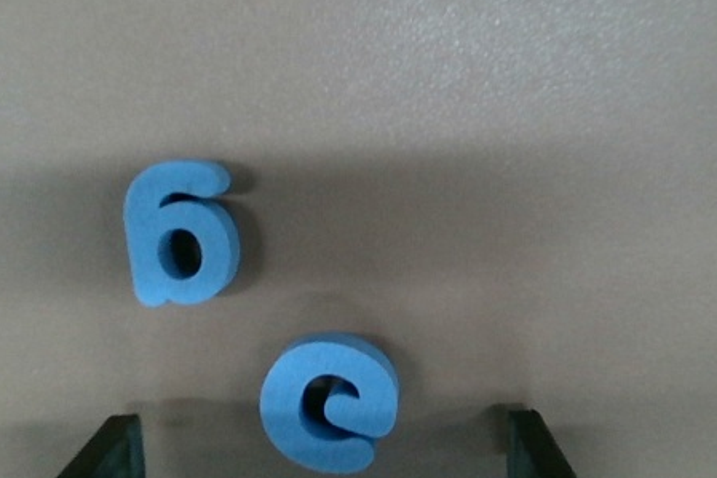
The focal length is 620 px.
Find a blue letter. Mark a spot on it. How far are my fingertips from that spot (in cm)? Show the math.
Where the fingertips would meet: pixel (327, 422), depth ≈ 16.4 cm
Blue letter: pixel (181, 235), depth ≈ 14.4 cm
Ahead = object depth - fingertip depth = 14.4 - 16.4 = -2.0 cm
Right of the fingertips ≈ -3.3 cm
Down from the fingertips ≈ -5.1 cm
Total distance = sqrt(ahead^2 + right^2 + down^2) = sqrt((-2.0)^2 + (-3.3)^2 + (-5.1)^2) = 6.4 cm
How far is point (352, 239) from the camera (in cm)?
14.3
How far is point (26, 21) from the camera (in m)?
0.141
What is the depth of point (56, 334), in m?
0.149
